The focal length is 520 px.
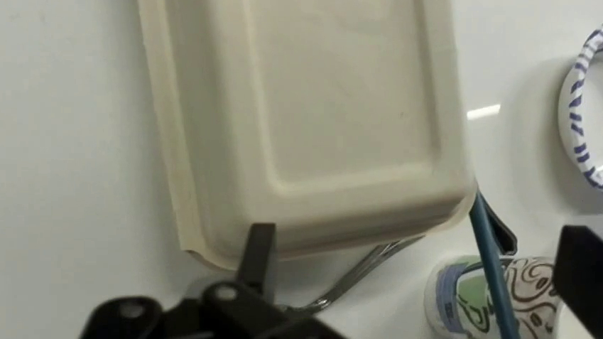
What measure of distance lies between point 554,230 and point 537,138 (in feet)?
0.261

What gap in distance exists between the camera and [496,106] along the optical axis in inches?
15.66

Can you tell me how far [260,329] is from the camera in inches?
3.80

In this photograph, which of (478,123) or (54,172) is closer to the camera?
(54,172)

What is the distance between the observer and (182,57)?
226 millimetres

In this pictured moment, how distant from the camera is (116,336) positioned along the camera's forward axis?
9.9 cm

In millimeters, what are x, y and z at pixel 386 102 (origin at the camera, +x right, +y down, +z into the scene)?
(37, -29, 225)

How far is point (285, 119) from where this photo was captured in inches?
8.43

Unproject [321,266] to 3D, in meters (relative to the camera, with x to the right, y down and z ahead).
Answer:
(0.012, 0.060, 0.321)

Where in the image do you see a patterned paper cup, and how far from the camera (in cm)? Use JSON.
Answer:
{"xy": [533, 303], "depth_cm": 27.7}

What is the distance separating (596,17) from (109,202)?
1.403ft

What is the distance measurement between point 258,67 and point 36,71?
4.49 inches

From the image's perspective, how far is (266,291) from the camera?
0.424ft

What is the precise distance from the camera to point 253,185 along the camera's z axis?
20.9 centimetres

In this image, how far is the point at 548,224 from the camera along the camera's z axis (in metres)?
0.426

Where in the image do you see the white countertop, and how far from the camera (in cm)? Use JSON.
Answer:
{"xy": [22, 94], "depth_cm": 24.7}

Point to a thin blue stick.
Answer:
(492,266)

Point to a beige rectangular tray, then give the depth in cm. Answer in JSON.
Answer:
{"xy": [347, 73], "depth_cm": 22.1}

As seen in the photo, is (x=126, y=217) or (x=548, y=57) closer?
(x=126, y=217)

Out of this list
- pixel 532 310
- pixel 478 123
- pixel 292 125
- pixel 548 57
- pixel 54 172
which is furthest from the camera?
pixel 548 57

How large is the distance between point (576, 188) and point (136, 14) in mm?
374

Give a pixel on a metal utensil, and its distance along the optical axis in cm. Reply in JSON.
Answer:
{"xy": [354, 276], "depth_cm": 33.0}
